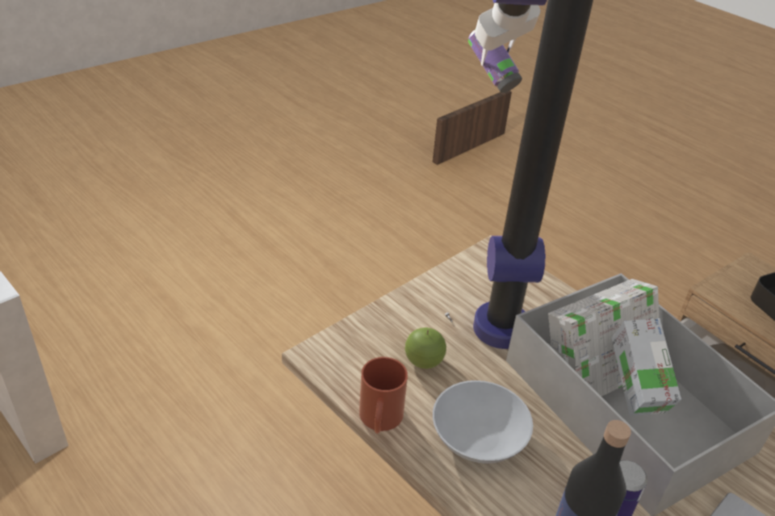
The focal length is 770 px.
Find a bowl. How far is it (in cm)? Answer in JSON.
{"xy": [482, 421], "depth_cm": 134.9}
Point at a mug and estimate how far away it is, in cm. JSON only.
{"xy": [383, 403], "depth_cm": 126.2}
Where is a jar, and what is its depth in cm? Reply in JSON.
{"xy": [497, 65], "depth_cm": 165.6}
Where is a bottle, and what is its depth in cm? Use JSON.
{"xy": [598, 477], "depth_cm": 100.9}
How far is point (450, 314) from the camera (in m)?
1.563
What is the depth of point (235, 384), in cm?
251.6
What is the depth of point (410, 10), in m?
5.090
